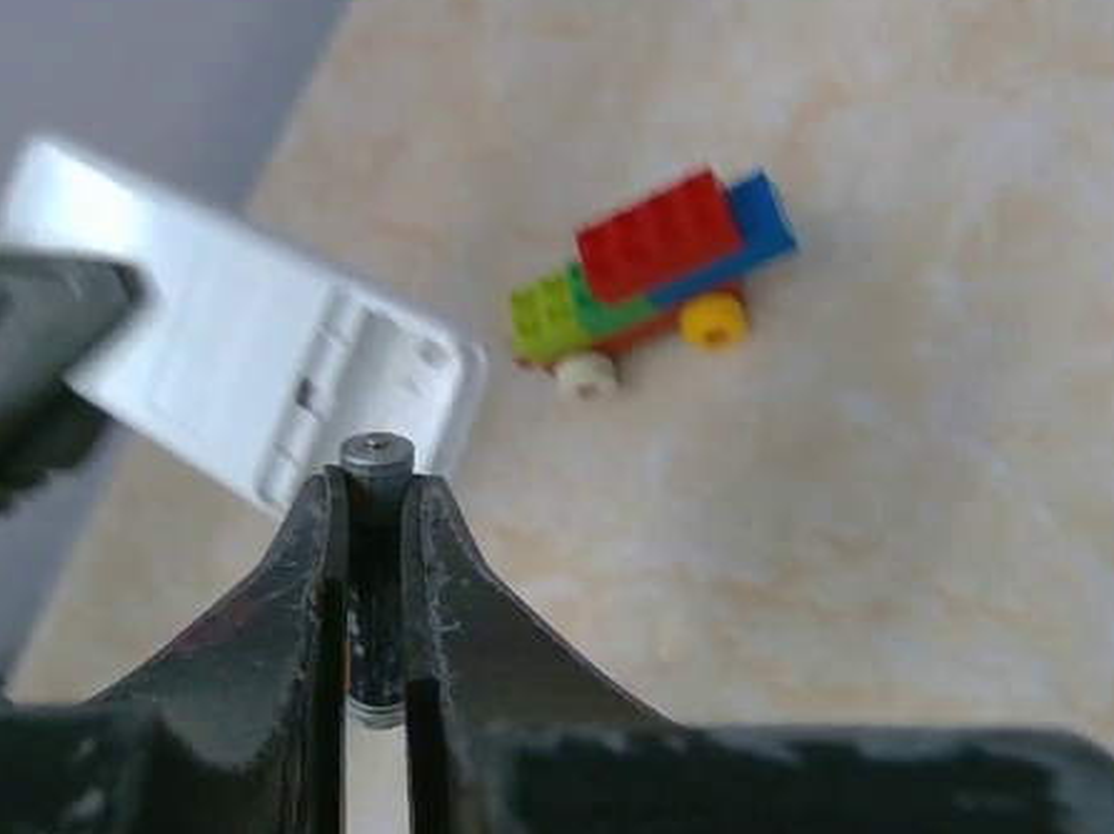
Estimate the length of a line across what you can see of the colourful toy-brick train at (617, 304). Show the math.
Real size ≈ 12.7 cm
Edges: (517, 354), (784, 223)
Apparent size = √((784 - 517)² + (354 - 223)²) = 297 px
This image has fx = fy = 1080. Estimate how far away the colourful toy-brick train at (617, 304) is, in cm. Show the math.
Distance = focal length × real size / apparent size = 1080 × 12.7 / 297 = 46.2 cm
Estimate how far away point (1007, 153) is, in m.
0.433
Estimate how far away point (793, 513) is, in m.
0.434
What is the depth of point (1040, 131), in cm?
42.8
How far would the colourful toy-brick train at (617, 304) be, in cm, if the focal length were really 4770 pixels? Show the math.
Distance = focal length × real size / apparent size = 4770 × 12.7 / 297 = 204.0 cm
